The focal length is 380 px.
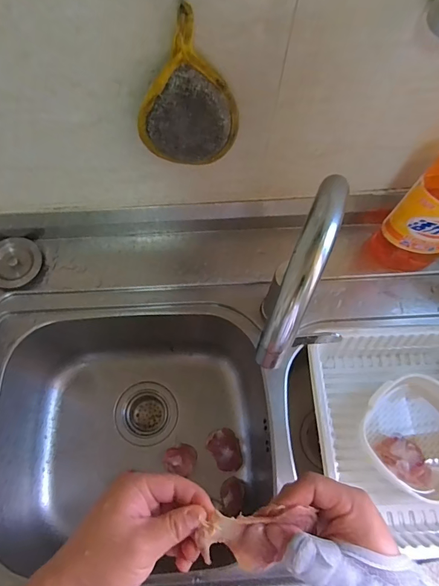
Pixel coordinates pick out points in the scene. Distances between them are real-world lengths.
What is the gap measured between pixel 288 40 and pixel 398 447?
521mm

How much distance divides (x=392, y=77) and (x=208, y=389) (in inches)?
20.55

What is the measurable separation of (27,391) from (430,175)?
0.68m

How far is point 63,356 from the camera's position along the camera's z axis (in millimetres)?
676

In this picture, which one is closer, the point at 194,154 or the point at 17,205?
the point at 194,154

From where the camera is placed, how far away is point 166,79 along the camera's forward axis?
374 millimetres

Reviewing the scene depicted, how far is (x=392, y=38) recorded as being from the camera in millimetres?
386

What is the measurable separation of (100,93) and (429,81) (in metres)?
0.35

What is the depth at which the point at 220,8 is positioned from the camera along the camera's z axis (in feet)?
1.15

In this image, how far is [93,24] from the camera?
34.7 centimetres

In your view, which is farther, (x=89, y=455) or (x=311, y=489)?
(x=89, y=455)

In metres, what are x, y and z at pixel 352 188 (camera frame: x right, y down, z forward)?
(0.192, -0.150, 0.579)

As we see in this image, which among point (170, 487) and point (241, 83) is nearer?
point (170, 487)

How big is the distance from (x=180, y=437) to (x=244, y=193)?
0.43m

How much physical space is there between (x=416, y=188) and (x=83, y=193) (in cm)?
43.6

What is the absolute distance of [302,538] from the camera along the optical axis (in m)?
0.25

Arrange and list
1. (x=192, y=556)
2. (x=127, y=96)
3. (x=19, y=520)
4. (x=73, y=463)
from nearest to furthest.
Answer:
(x=192, y=556) < (x=127, y=96) < (x=19, y=520) < (x=73, y=463)

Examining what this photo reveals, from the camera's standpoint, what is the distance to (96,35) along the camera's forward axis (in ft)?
1.17

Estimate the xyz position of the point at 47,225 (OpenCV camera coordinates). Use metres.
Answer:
(-0.258, -0.099, 0.569)

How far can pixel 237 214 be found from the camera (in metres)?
0.60

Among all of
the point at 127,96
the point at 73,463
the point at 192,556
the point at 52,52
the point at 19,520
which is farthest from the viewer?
the point at 73,463

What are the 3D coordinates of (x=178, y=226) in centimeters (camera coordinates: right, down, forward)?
(-6.6, -10.3, 61.1)

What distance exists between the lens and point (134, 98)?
0.42 meters
